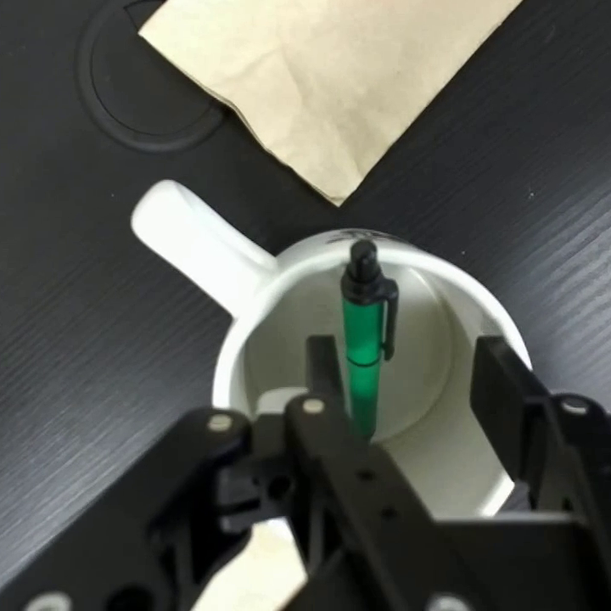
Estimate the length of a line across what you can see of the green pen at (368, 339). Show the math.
Physical size: about 1.4 cm
Edges: (344, 339), (394, 339)
Apparent size = 394 - 344 = 50 px
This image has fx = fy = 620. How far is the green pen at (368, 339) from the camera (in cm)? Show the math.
Distance = focal length * physical size / apparent size = 620 * 1.4 / 50 = 17.4 cm
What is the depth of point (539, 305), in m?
0.268
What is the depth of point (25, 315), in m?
0.274
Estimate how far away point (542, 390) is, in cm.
13.5
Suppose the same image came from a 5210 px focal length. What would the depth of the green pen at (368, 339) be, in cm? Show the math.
Distance = focal length * physical size / apparent size = 5210 * 1.4 / 50 = 145.9 cm
